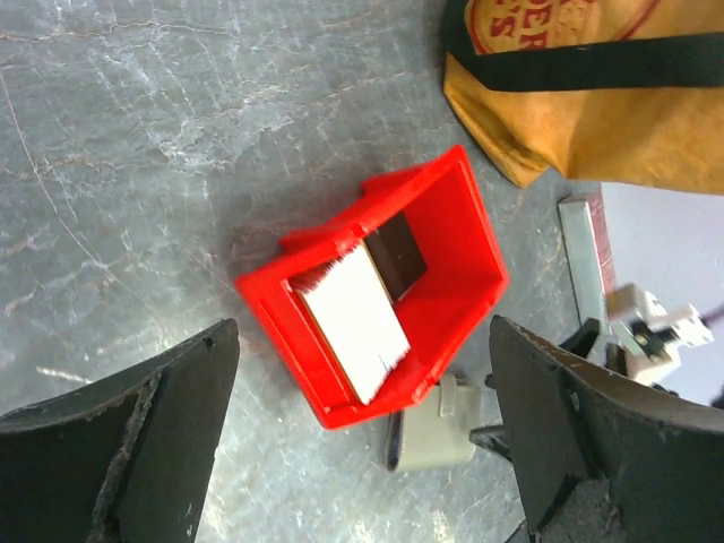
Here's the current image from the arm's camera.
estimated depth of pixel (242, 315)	286 mm
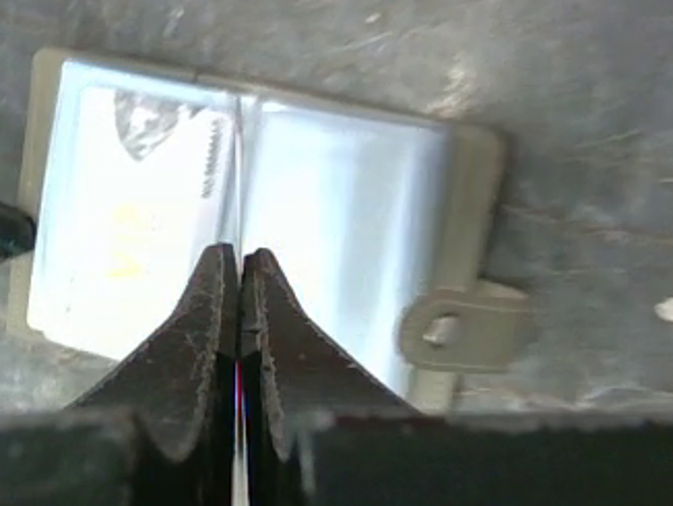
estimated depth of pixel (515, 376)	232 mm
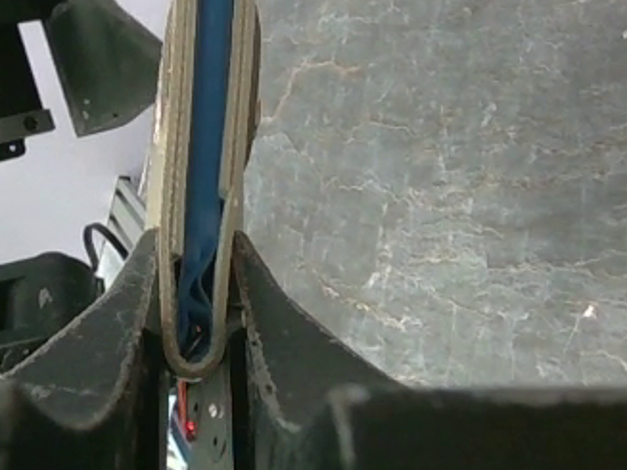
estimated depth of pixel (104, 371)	82 mm
